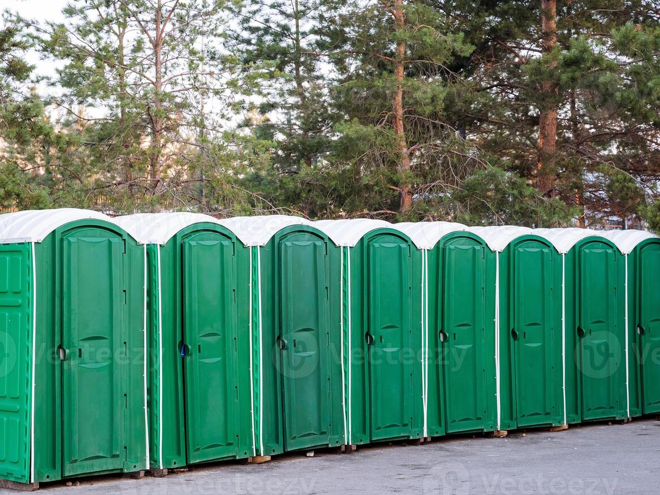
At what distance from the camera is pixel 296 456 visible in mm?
8131

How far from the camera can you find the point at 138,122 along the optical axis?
13528 mm

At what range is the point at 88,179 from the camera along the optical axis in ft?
45.2

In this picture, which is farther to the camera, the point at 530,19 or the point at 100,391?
the point at 530,19

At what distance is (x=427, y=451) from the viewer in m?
8.38

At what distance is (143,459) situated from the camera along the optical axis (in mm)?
6967

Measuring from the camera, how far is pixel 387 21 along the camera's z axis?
15.9m

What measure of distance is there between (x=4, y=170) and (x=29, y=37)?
467 cm

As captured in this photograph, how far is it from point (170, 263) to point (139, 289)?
34 cm

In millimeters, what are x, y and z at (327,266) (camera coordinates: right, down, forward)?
(-24, 179, 8173)

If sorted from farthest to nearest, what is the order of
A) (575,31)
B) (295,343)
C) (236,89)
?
1. (575,31)
2. (236,89)
3. (295,343)

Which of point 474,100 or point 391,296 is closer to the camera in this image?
point 391,296

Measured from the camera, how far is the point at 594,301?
33.0 feet

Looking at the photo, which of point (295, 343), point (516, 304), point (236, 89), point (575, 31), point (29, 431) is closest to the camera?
point (29, 431)

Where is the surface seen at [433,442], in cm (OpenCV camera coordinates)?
(106, 200, 894)

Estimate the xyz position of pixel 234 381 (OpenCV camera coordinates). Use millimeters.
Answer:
(-828, 1157, 7539)

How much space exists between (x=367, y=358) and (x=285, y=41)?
11.9 m

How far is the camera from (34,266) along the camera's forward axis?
6.44m

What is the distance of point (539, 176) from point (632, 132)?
1.90 meters

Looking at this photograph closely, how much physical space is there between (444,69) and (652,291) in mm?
7540

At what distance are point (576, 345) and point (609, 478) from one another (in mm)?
3213

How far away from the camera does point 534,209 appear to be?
14549mm

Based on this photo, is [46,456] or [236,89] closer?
[46,456]
